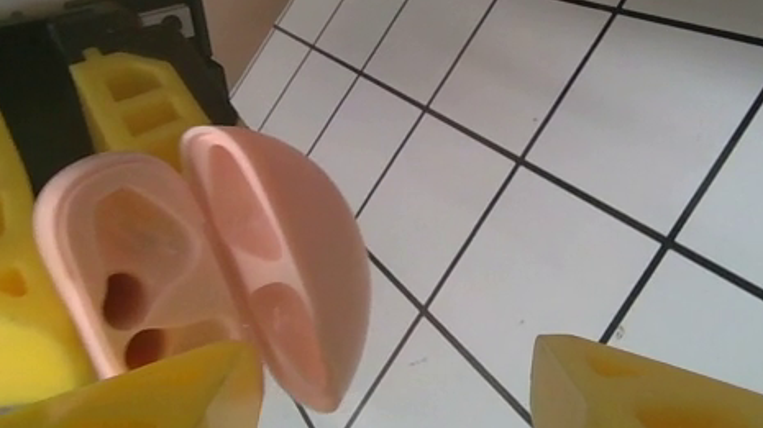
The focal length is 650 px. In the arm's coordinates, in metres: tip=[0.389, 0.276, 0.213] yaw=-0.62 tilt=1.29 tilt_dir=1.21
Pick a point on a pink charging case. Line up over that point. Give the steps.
Pink charging case: at (192, 258)
Going straight down, the gripper lands: below the image
Gap right in the image ≈ -0.019 m
Gap up in the image ≈ 0.016 m
Image right, in the arm's axes = (cos(yaw), sin(yaw)) = (cos(-0.62), sin(-0.62)) = (0.814, -0.581)
Image up, in the arm's axes = (-sin(yaw), cos(yaw)) = (0.581, 0.814)
Move = gap right × image right + gap up × image up = -0.019 × (0.814, -0.581) + 0.016 × (0.581, 0.814) = (-0.006, 0.024) m
Target = tip + move = (0.389, 0.276) + (-0.006, 0.024) = (0.383, 0.300) m
Distance to move = √((-0.006)² + 0.024²) = 0.025 m
Lined up before the move (within 0.02 m)? 0.025 ≥ 0.02, so no
